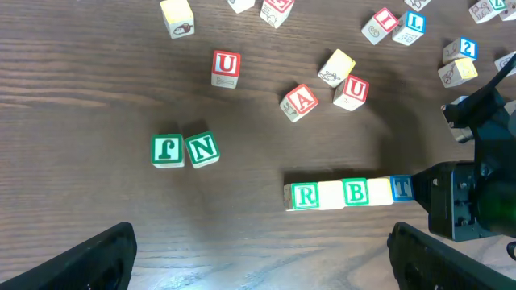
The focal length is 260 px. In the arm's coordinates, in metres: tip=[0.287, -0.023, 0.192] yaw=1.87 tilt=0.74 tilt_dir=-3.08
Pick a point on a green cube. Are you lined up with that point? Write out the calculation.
Green cube: pixel (167, 151)
Spot straight below the gripper: (220, 222)
Gap right in the image ≈ -0.058 m
Gap up in the image ≈ 0.068 m
Image right, in the arm's axes = (cos(yaw), sin(yaw)) = (cos(1.87), sin(1.87)) = (-0.295, 0.956)
Image up, in the arm's axes = (-sin(yaw), cos(yaw)) = (-0.956, -0.295)
Move = gap right · image right + gap up · image up = -0.058 · (-0.295, 0.956) + 0.068 · (-0.956, -0.295) = (-0.048, -0.076) m
New position = tip + move = (0.287, -0.023) + (-0.048, -0.076) = (0.239, -0.099) m
Length of the move = √((-0.048)² + (-0.076)²) = 0.090 m
Lined up (within 0.02 m)? 0.090 ≥ 0.02, so no
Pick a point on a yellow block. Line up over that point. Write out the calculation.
Yellow block: pixel (464, 64)
Spot straight below the gripper: (220, 222)
Gap right in the image ≈ 0.326 m
Gap up in the image ≈ 0.211 m
Image right, in the arm's axes = (cos(yaw), sin(yaw)) = (cos(1.87), sin(1.87)) = (-0.295, 0.956)
Image up, in the arm's axes = (-sin(yaw), cos(yaw)) = (-0.956, -0.295)
Move = gap right · image right + gap up · image up = 0.326 · (-0.295, 0.956) + 0.211 · (-0.956, -0.295) = (-0.298, 0.249) m
New position = tip + move = (0.287, -0.023) + (-0.298, 0.249) = (-0.011, 0.226) m
Length of the move = √((-0.298)² + 0.249²) = 0.388 m
Already lined up (within 0.02 m)? 0.388 ≥ 0.02, so no
